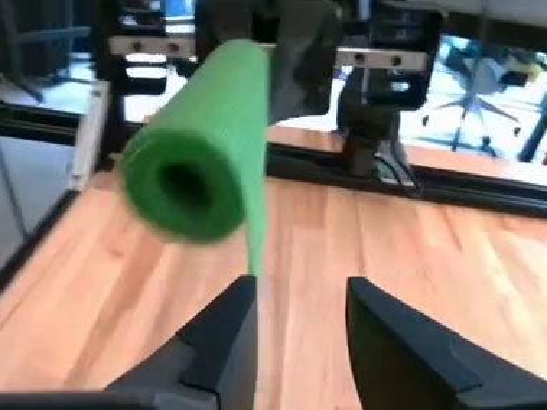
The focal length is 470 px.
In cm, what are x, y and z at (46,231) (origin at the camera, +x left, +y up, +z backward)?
(25.4, -3.0, -51.3)

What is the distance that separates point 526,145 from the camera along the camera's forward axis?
8.480 ft

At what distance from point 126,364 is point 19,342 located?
0.311ft

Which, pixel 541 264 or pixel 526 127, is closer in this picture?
pixel 541 264

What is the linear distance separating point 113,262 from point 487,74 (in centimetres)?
291.2

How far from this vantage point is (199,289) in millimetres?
473

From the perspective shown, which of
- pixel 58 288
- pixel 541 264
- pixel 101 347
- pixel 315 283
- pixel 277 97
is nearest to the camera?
pixel 277 97

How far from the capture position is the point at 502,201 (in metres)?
0.687

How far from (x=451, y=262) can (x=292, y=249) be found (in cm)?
19.6

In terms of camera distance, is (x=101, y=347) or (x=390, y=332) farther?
(x=101, y=347)

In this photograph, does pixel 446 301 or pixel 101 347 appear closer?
pixel 101 347

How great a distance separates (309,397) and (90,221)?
1.051 ft

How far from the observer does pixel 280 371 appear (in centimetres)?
40.4

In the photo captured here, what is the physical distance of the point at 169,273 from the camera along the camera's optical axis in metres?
0.486

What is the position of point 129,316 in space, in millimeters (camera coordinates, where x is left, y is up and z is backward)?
(135, -105, -431)

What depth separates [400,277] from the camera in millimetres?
532

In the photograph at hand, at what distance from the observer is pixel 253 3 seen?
0.231 meters

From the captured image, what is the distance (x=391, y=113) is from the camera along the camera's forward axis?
628 mm

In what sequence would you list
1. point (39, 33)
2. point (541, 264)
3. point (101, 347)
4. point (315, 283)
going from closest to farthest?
point (101, 347) → point (315, 283) → point (541, 264) → point (39, 33)

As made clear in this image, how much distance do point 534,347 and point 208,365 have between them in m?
0.504

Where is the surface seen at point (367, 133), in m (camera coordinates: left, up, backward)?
(-0.130, 0.100, -0.658)

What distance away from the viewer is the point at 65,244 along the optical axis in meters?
0.499

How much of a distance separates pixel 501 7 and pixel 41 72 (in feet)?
8.401
